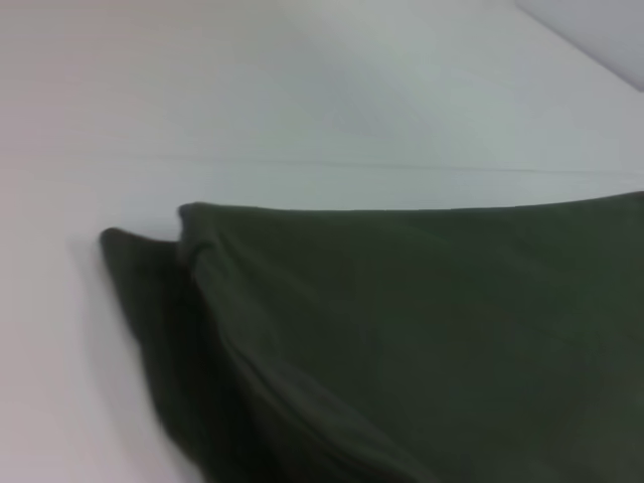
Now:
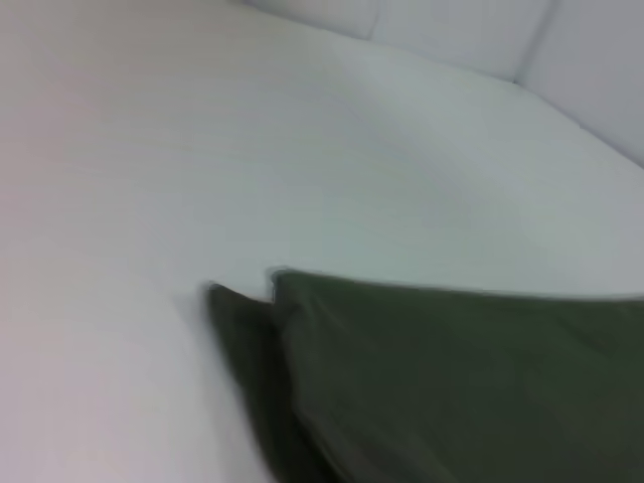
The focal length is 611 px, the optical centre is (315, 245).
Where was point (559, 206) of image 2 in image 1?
[551, 158]
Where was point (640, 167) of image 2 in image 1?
[631, 86]
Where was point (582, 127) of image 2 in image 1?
[564, 40]
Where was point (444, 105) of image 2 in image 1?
[408, 28]
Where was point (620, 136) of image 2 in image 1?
[608, 50]
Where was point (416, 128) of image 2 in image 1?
[375, 66]
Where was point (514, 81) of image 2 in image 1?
out of view
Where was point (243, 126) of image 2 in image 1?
[140, 93]
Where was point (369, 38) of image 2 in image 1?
out of view
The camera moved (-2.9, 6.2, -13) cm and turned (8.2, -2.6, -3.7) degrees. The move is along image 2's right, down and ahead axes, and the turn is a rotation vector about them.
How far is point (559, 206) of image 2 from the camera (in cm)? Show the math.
Match in image 1: (551, 158)
Lens distortion: small
Without the rotation = (551, 158) rotated by (-8.2, 2.6, 3.7) degrees = (584, 262)
Disparity in y = 262 - 206 = 56 px
Pixels from centre = 262 - 245 = 17 px
Depth = (focal length * move down - pixels from centre * move ahead) / disparity = (611 * 6.2 - 17 * (-13)) / 56 = (3788.2 - (-221)) / 56 = 4009.2 / 56 = 71.6 cm
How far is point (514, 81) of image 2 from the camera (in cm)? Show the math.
Match in image 1: out of view, so can't triangulate
Depth by eye ~ 133.1 cm
